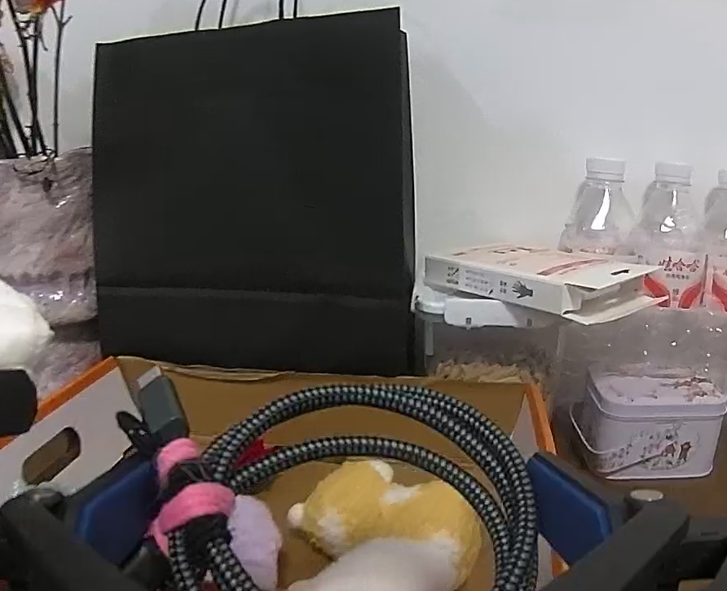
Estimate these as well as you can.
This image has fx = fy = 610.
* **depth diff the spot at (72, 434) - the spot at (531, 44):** -8.0 centimeters
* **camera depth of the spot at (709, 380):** 42.0 centimeters
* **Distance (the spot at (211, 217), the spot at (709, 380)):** 40.5 centimeters
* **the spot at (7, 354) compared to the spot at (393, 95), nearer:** the spot at (7, 354)
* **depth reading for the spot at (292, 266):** 43.2 centimeters
